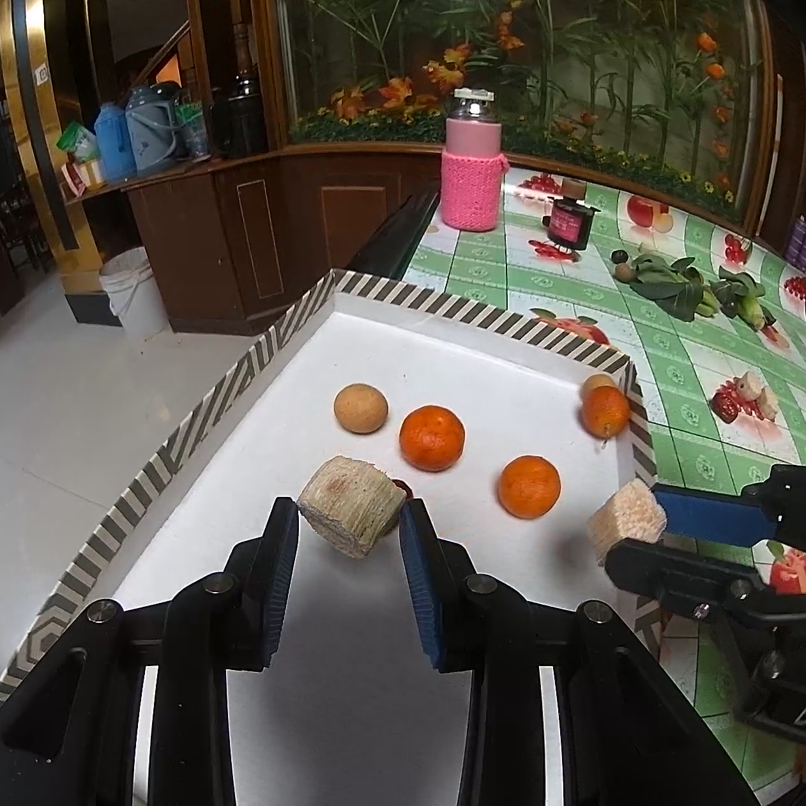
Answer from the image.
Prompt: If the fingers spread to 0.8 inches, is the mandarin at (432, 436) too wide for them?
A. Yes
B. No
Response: A.

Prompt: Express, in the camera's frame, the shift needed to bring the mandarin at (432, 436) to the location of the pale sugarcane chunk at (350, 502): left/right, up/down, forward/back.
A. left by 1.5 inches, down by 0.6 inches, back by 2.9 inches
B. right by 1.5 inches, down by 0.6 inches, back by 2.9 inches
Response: A.

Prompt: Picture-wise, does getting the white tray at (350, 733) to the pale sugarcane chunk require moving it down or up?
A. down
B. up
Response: B.

